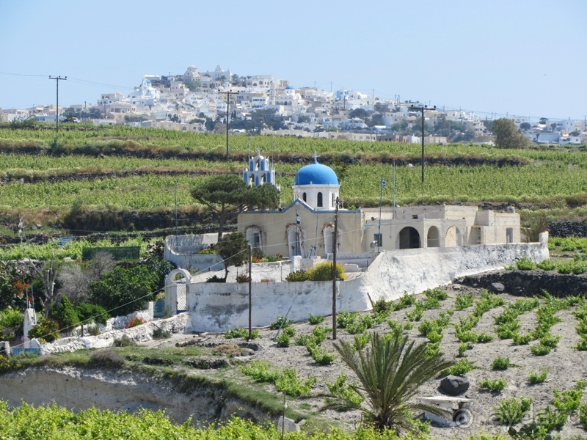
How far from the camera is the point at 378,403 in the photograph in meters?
33.1

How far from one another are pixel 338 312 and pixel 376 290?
2.73m

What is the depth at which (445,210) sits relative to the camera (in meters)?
60.0

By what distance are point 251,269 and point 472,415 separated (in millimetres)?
16919

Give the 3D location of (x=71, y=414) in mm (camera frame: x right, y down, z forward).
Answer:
(-7127, 6255, 35312)

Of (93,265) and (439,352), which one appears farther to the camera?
(93,265)

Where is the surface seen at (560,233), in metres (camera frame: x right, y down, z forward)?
(17.16, 0.87, 70.56)

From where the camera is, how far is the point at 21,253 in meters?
61.3

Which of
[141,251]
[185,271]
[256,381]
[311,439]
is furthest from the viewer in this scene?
[141,251]

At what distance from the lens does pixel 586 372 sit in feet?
122

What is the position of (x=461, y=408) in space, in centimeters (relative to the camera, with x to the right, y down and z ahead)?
(529, 594, 3456)

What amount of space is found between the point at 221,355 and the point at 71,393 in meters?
6.00

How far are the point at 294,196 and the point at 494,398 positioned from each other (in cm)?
2687

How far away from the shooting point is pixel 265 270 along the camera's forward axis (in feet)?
172

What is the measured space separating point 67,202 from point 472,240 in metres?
29.2

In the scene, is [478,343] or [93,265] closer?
[478,343]

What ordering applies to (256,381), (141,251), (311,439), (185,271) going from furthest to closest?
1. (141,251)
2. (185,271)
3. (256,381)
4. (311,439)

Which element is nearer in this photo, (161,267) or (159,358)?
(159,358)

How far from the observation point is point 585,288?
176 ft

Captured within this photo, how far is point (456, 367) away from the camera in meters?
38.0

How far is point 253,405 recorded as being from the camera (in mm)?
36219

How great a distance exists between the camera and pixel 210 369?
4066 centimetres

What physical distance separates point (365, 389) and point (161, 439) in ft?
22.6
